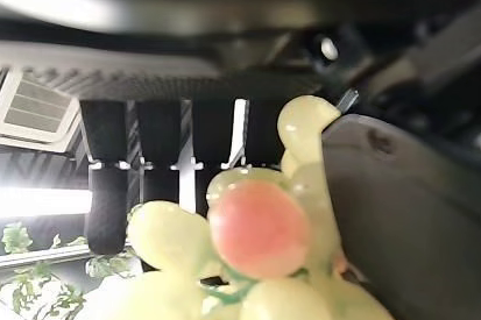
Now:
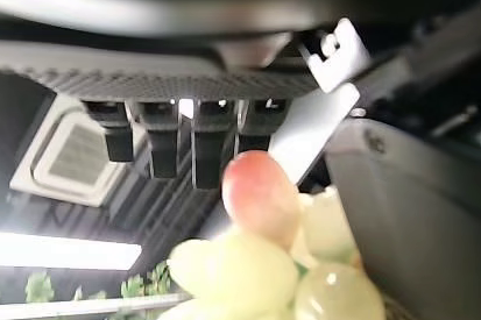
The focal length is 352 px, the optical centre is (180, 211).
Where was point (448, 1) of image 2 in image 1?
on the gripper
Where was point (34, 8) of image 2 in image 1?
on the gripper
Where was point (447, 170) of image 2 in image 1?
on the gripper
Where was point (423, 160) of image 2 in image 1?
on the gripper
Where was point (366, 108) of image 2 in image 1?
on the gripper
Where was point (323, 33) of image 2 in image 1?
on the gripper
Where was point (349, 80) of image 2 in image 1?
on the gripper
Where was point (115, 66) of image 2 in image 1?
on the gripper
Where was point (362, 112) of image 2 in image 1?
on the gripper
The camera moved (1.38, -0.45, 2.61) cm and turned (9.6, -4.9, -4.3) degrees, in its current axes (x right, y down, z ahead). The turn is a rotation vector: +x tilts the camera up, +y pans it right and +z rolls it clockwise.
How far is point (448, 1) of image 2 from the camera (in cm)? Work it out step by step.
In image 1: it moves with the camera, so can't triangulate
Depth ≈ 4.8 cm
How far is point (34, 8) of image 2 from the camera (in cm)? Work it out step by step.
In image 1: it moves with the camera, so can't triangulate
Depth ≈ 5.3 cm
